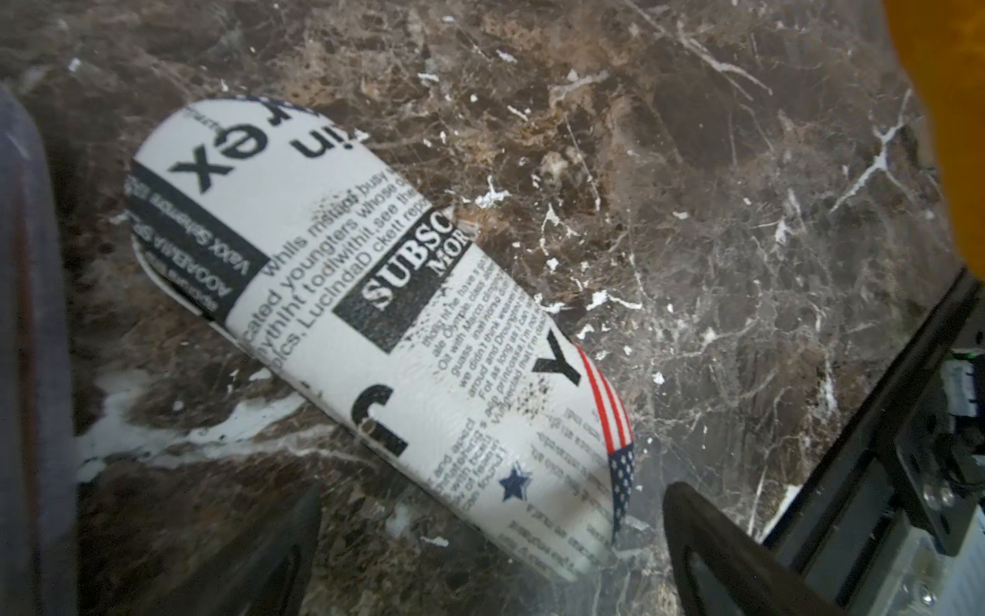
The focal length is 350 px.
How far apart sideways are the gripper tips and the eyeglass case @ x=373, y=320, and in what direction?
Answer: Close to 27 millimeters to the left.
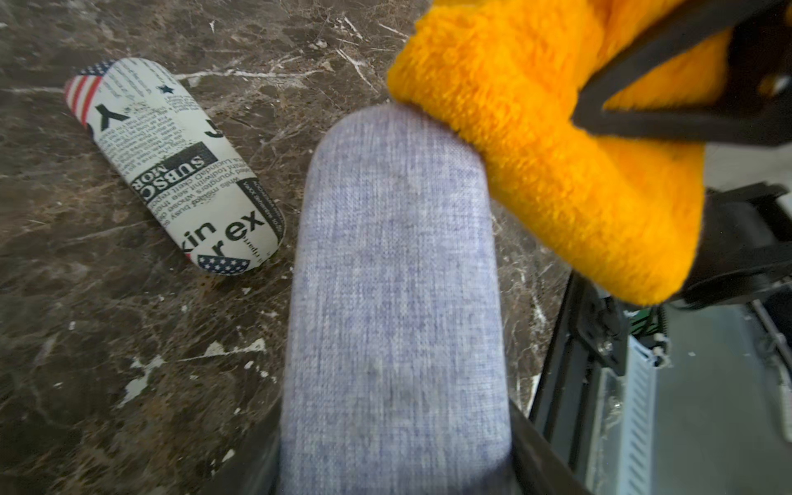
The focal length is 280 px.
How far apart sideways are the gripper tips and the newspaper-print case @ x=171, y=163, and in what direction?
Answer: Close to 129 millimeters to the left.
